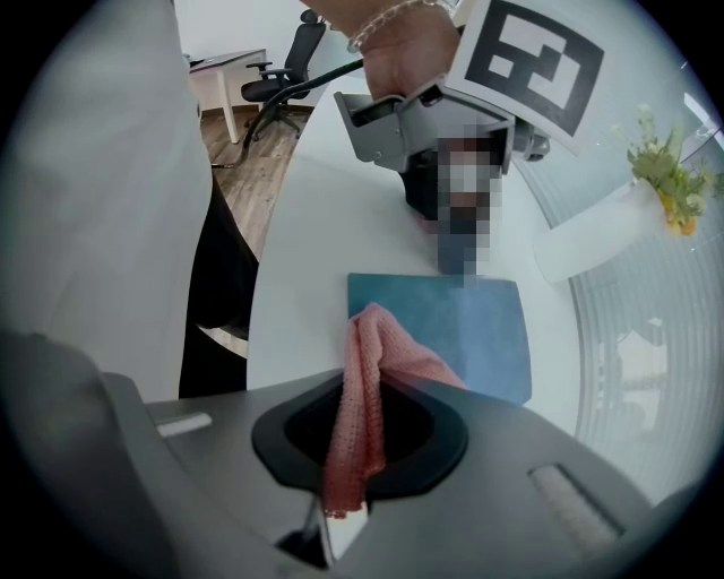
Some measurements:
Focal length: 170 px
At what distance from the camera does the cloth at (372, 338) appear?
11.4 centimetres
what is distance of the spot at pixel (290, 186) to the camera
15.2 centimetres
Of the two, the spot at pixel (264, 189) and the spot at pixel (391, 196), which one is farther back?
the spot at pixel (264, 189)
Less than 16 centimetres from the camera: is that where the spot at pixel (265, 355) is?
yes
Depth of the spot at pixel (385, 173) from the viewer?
19.2 centimetres
